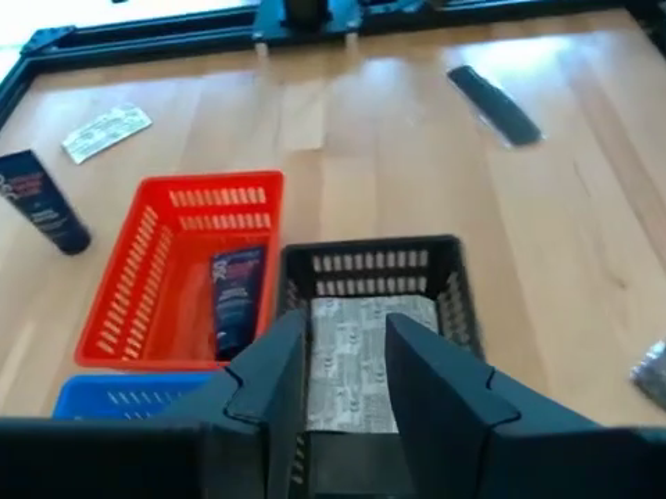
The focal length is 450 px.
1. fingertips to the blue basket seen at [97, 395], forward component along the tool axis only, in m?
Approx. 0.119 metres
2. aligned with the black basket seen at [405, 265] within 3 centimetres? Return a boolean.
False
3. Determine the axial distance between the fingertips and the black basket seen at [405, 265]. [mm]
Approx. 180 millimetres
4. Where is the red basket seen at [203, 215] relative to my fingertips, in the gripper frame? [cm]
9.0 centimetres left / 4.0 centimetres down / 25.6 centimetres forward
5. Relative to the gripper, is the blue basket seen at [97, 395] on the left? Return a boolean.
True
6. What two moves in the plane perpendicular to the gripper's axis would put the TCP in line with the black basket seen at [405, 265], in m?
0.058 metres right / 0.053 metres down
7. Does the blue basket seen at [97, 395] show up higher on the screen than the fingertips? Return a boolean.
False
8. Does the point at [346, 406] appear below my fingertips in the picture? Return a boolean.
True
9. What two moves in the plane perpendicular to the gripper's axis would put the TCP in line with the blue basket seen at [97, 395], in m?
0.129 metres left / 0.111 metres down
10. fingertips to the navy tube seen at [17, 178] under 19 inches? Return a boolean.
True
